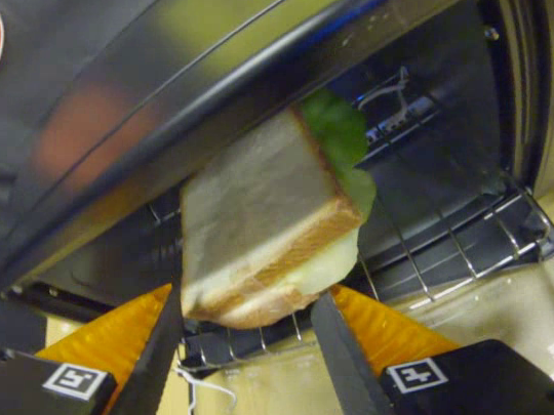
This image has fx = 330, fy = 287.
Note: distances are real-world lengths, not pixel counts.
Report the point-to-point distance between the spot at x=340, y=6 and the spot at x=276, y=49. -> 2.1 centimetres
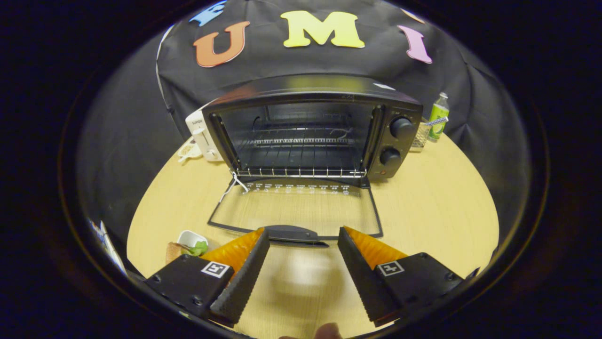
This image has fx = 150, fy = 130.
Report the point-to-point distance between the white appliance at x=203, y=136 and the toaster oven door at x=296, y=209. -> 29.7 centimetres
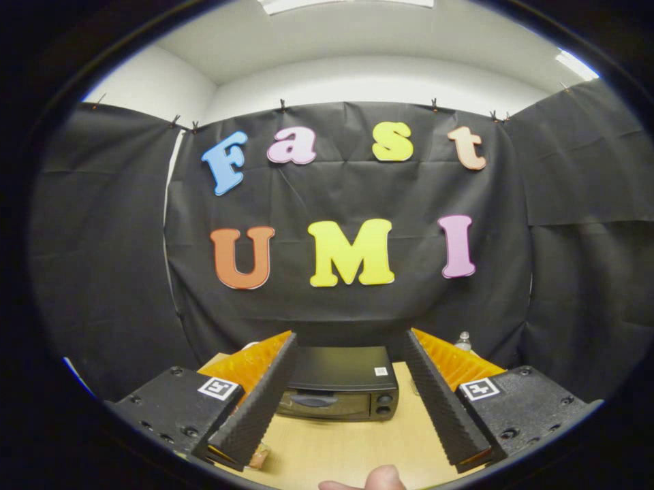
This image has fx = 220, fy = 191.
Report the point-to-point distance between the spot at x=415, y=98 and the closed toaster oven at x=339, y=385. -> 149.3 centimetres
